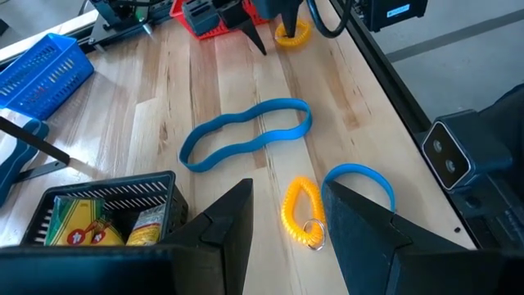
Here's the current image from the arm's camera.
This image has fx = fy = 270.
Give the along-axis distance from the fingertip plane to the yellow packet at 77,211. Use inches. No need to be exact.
4

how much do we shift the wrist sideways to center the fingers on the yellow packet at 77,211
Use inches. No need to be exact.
left by 7

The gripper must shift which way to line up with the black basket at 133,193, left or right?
left

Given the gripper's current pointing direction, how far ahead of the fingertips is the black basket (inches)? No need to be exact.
5

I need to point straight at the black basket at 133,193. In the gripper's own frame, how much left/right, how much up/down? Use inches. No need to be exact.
left by 5 / down by 3

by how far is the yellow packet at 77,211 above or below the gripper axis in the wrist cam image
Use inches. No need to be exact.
down by 3

